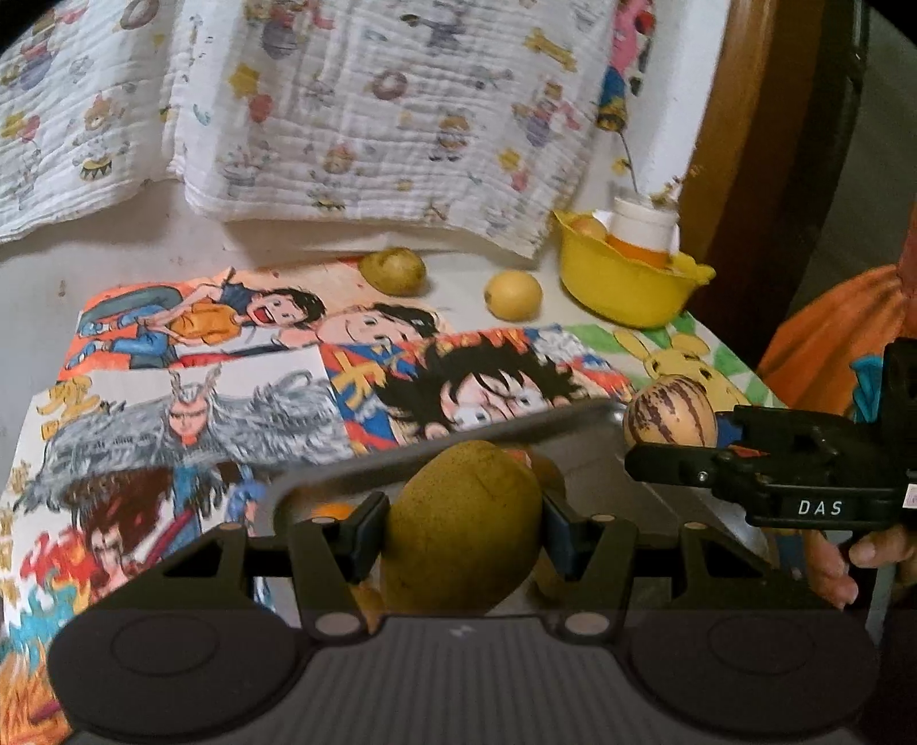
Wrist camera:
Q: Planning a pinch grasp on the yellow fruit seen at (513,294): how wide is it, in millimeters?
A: It measures about 64 mm.
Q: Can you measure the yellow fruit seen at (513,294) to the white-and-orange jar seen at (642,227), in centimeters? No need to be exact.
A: Roughly 18 cm in a straight line.
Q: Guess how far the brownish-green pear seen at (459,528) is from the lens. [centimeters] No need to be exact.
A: The depth is 12 cm.
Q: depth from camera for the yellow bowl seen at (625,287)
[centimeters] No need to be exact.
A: 45 cm or so.
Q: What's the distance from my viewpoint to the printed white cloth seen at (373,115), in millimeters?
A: About 339 mm from the camera.
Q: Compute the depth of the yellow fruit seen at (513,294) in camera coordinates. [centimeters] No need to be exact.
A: Its depth is about 43 cm.
